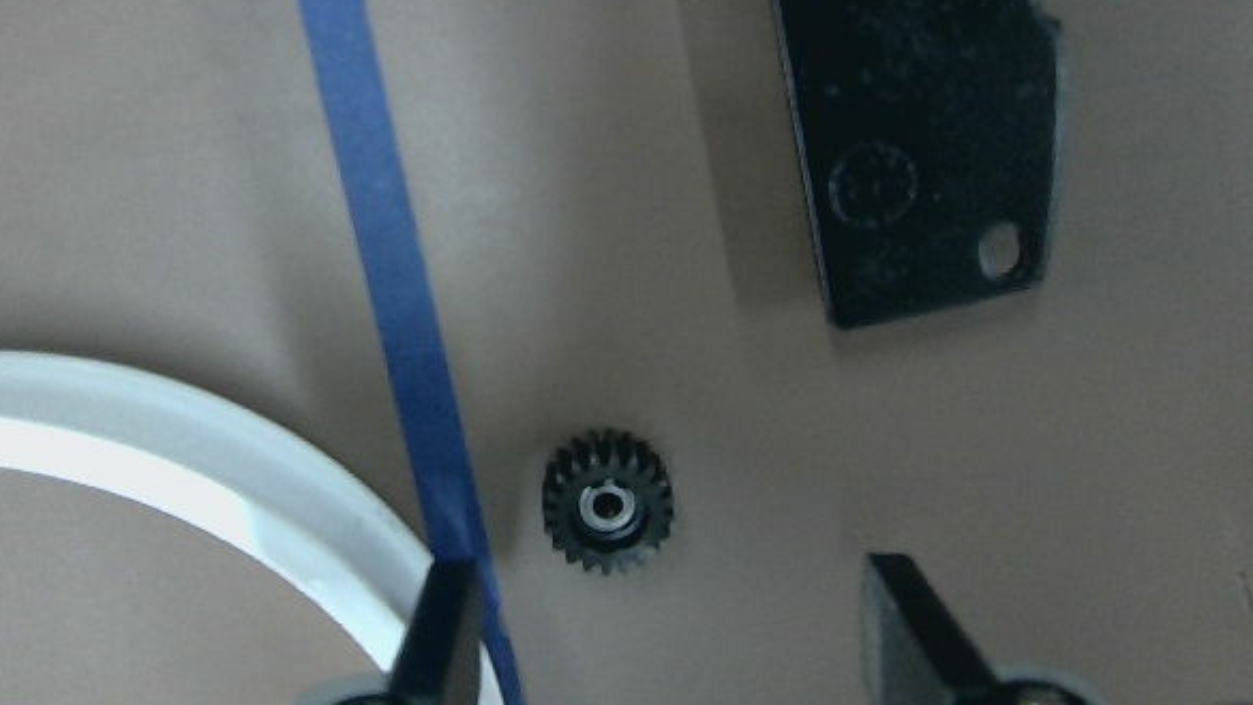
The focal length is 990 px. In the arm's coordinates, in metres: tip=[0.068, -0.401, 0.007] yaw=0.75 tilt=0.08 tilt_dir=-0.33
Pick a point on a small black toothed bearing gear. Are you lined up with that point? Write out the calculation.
Small black toothed bearing gear: pixel (607, 487)
Going straight down, the gripper lands at: (657, 556)
Offset right in the image ≈ -0.009 m
Offset up in the image ≈ 0.017 m
Image right, in the arm's axes = (cos(yaw), sin(yaw)) = (cos(0.75), sin(0.75)) = (0.732, 0.682)
Image up, in the arm's axes = (-sin(yaw), cos(yaw)) = (-0.682, 0.732)
Move = offset right × image right + offset up × image up = -0.009 × (0.732, 0.682) + 0.017 × (-0.682, 0.732) = (-0.018, 0.006) m
New position = tip + move = (0.068, -0.401) + (-0.018, 0.006) = (0.050, -0.395) m
Distance to move = √((-0.018)² + 0.006²) = 0.019 m
Lined up (within 0.02 m)? 0.019 < 0.02, so yes
